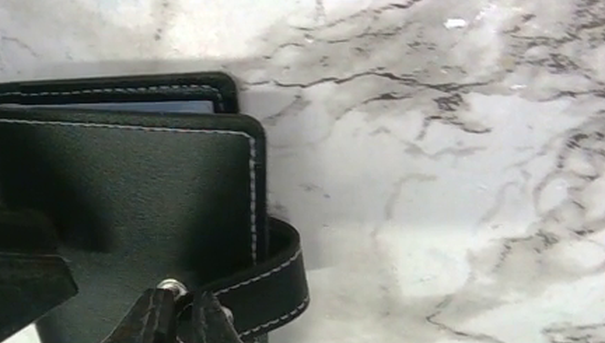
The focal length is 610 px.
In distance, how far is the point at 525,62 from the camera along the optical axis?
0.143 m

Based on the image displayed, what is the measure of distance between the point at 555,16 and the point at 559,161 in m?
0.035

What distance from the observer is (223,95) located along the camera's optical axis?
0.485ft

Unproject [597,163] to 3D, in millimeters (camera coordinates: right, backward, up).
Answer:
(67, -153, 1)

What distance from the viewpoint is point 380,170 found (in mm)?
159

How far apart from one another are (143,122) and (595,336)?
136mm

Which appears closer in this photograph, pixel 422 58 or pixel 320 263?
pixel 422 58

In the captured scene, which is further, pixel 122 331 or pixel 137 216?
pixel 137 216

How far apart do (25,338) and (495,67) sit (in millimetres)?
174

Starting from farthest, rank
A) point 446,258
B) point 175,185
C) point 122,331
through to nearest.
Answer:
1. point 446,258
2. point 175,185
3. point 122,331

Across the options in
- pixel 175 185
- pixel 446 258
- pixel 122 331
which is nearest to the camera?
pixel 122 331

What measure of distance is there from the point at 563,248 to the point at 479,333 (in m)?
0.035

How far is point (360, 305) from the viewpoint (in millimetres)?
181

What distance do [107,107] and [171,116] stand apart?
2.0cm

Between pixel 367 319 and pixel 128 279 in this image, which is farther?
pixel 367 319

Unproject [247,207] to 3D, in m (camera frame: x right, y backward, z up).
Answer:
(-0.013, -0.143, -0.009)

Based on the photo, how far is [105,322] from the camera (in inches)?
6.78

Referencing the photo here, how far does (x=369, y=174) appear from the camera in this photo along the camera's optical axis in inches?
6.28

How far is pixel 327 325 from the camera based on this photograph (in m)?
0.186

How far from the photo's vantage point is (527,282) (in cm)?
17.1

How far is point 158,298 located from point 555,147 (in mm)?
98

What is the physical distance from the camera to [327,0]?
0.458ft

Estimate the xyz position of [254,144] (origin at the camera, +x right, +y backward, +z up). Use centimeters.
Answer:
(-1.1, -13.6, 0.6)
